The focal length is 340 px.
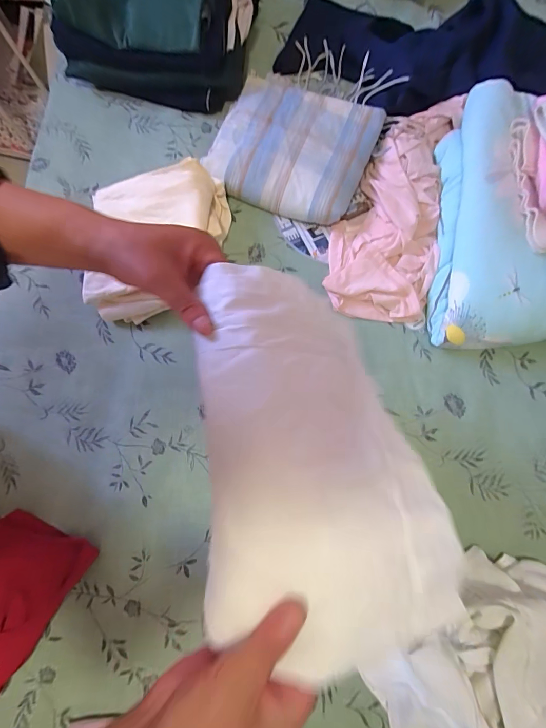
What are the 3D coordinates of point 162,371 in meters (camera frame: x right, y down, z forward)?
(-0.187, 0.013, 0.583)

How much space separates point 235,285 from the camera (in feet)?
0.802

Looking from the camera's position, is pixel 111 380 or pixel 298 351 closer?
pixel 298 351

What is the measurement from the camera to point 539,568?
503 mm

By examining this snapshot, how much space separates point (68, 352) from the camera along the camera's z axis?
1.920ft

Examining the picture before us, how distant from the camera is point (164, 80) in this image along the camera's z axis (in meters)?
0.603

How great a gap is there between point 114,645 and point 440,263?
30.57 inches

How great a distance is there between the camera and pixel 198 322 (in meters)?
0.245

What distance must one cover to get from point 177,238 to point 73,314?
0.436 m

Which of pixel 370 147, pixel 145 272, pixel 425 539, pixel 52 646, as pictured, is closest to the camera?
pixel 425 539

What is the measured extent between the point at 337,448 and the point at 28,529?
1.782 feet

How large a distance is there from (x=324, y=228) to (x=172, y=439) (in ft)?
1.484

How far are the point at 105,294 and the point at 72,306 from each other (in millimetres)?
93

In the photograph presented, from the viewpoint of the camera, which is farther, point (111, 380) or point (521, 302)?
point (111, 380)

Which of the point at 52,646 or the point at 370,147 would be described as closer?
the point at 52,646

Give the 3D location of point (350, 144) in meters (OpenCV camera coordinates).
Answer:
(0.133, -0.376, 0.589)

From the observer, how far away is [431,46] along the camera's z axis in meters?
0.608

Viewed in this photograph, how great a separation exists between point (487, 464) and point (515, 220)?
1.263 ft

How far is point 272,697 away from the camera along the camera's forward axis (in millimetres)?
195

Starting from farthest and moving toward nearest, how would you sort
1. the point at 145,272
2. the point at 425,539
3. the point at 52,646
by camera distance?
the point at 52,646 > the point at 145,272 > the point at 425,539

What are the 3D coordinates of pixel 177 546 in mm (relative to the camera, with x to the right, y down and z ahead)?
(-147, 282, 532)

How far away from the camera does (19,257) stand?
0.909 ft

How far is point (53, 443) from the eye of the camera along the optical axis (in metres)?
0.561
